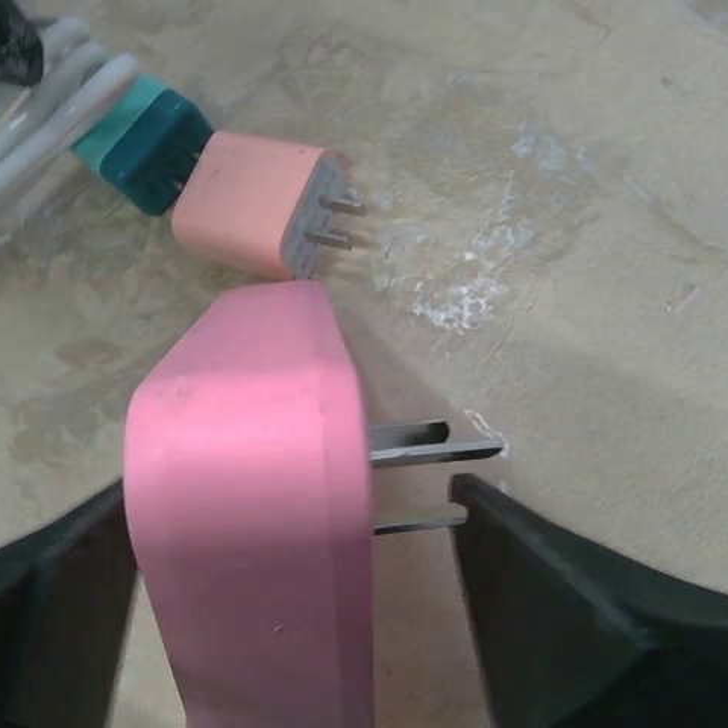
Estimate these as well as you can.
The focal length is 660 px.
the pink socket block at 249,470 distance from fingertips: 6 cm
